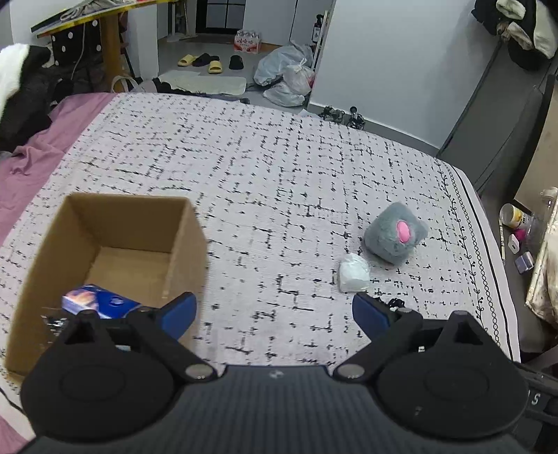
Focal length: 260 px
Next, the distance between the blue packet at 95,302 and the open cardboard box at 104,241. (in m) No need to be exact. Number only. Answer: 0.10
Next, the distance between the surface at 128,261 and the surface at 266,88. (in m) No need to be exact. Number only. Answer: 1.57
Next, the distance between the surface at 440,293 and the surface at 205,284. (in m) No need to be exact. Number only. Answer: 0.33
